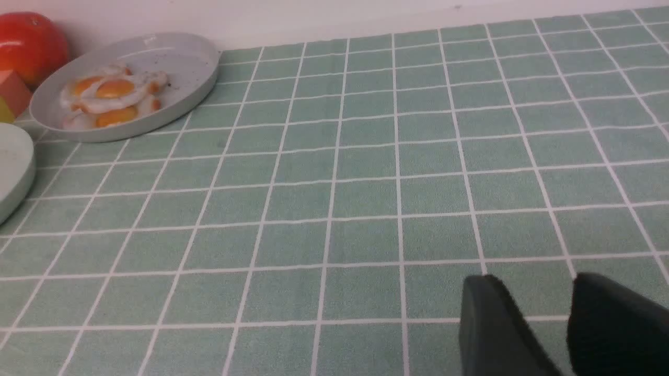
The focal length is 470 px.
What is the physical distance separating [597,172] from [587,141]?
3.5 centimetres

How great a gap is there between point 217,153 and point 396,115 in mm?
155

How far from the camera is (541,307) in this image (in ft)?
0.847

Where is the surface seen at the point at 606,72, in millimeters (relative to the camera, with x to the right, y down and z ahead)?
(227, -108, 412)

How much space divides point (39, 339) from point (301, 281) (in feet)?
0.527

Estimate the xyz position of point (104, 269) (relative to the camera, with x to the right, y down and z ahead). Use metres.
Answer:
(-0.161, 0.049, 0.320)

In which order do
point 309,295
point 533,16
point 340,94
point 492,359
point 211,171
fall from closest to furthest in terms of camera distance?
point 492,359, point 309,295, point 211,171, point 340,94, point 533,16

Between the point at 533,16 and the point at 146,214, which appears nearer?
the point at 146,214

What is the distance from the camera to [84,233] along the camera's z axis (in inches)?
13.71

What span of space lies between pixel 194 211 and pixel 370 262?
14.3 centimetres

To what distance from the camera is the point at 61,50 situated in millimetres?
521

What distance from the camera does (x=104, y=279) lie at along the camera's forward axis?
314 millimetres

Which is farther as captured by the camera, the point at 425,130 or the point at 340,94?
the point at 340,94

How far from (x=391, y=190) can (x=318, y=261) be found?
3.09 inches

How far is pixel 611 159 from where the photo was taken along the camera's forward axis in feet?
1.098

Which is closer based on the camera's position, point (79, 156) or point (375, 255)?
point (375, 255)

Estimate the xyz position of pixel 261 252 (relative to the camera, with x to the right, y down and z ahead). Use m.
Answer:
(-0.055, 0.037, 0.313)

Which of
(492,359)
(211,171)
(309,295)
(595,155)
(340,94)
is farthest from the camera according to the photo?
(340,94)

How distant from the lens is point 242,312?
0.920 ft

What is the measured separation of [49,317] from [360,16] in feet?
1.353

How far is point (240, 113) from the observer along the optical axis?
44.3 cm

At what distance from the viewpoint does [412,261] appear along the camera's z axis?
0.955 ft

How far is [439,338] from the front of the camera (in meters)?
0.252
